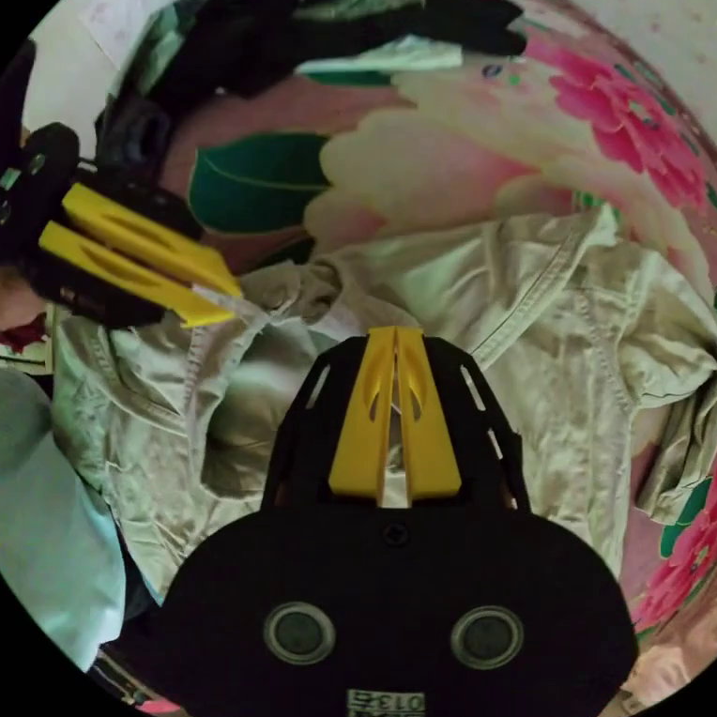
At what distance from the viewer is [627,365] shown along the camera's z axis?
0.596ft

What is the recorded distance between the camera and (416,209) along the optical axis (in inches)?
8.92

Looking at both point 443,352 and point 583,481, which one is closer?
point 443,352

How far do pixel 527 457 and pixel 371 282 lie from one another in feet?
0.706

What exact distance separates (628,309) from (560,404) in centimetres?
13.1

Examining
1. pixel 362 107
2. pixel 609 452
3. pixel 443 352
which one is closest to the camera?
pixel 443 352

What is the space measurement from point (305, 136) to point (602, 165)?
41.5 cm

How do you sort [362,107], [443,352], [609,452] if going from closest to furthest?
[443,352]
[609,452]
[362,107]

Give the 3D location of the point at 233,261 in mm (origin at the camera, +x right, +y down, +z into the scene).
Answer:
(-130, -95, 243)

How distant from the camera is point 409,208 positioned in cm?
22.7

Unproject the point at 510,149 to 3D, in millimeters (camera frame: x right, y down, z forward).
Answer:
(175, -249, 217)

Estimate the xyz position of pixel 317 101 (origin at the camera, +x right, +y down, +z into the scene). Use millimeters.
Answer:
(-66, -325, 240)

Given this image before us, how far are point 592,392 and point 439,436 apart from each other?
23.4 cm

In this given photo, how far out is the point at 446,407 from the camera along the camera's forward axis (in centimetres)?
7.8

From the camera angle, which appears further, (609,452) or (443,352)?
(609,452)

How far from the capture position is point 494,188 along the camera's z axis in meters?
0.219

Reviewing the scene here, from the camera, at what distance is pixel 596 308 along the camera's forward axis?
186 mm

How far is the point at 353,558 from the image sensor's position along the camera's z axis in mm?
45

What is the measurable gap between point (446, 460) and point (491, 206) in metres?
0.263

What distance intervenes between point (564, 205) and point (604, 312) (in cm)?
13.6

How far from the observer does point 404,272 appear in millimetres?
214

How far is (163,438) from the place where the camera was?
24.2 centimetres
